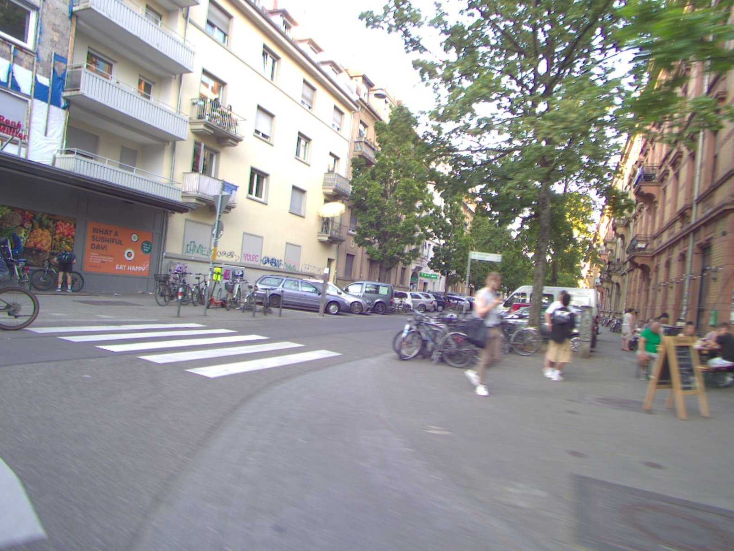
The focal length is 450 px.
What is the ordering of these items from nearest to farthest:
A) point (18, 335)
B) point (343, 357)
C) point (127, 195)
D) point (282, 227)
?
point (18, 335), point (343, 357), point (127, 195), point (282, 227)

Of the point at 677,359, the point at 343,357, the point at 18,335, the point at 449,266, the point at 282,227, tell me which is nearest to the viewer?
the point at 677,359

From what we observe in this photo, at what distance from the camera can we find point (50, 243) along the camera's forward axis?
15.4 meters

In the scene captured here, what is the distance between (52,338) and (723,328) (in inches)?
529

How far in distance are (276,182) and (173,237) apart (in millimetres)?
7959

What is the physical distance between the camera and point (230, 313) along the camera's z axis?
1563 cm

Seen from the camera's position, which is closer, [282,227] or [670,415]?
[670,415]

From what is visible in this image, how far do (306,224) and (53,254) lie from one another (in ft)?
52.2

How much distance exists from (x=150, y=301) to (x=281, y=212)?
12.2 m

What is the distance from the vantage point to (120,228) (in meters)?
17.7

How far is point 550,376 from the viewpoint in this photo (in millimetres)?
8976

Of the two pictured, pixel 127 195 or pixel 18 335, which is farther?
pixel 127 195

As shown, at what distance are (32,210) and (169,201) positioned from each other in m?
4.14

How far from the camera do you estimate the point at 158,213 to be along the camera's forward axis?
19207 mm

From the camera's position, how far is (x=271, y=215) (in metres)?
26.4

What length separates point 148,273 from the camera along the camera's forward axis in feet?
62.2

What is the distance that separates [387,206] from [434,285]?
1265 inches

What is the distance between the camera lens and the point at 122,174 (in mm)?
16714

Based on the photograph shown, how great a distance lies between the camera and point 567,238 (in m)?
17.2

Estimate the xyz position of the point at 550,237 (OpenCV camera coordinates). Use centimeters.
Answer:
(639, -126, 1562)

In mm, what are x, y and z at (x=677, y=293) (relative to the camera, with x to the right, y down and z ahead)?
(12025, 656, 17214)

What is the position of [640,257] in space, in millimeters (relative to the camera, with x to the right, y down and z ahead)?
(14157, -887, 23068)

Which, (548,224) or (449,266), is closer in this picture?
(548,224)
